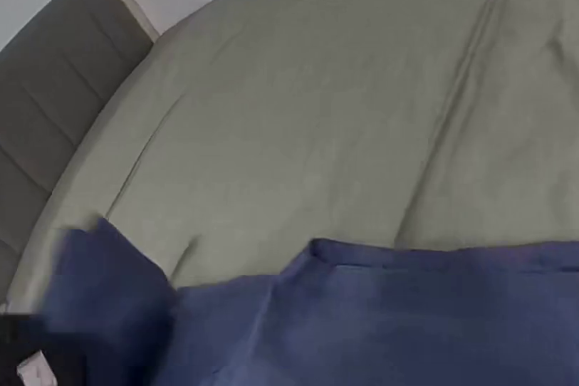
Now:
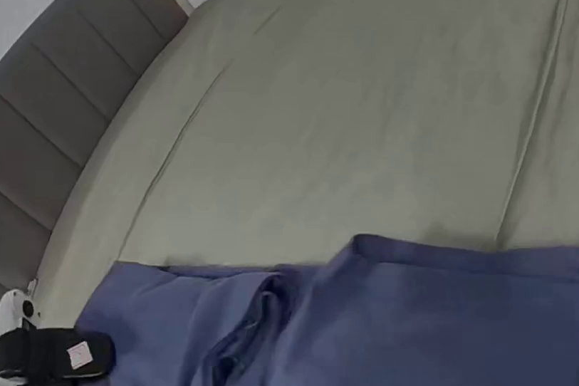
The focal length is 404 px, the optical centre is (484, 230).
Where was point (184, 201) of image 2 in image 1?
[137, 224]
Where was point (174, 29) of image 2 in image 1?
[139, 56]
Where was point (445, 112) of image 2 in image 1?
[363, 137]
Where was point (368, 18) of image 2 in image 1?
[309, 47]
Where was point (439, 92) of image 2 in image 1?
[359, 118]
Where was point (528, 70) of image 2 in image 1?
[441, 94]
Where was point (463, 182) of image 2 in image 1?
[370, 202]
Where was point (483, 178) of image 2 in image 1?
[388, 198]
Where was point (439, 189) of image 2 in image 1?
[349, 210]
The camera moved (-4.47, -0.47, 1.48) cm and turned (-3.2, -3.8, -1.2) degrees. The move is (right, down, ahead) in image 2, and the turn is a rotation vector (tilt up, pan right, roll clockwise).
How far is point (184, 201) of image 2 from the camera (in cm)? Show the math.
Match in image 1: (137, 224)
Lens distortion: too large to triangulate
Depth by eye ≈ 35.2 cm
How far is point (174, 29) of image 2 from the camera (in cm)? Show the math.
Match in image 1: (139, 56)
Lens distortion: too large to triangulate
Depth by eye ≈ 88.7 cm
